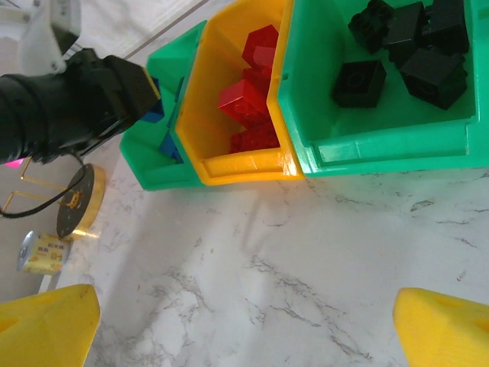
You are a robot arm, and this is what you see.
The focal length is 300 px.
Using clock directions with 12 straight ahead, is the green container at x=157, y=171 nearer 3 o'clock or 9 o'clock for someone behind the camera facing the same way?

9 o'clock

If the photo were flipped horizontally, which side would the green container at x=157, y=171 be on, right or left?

right

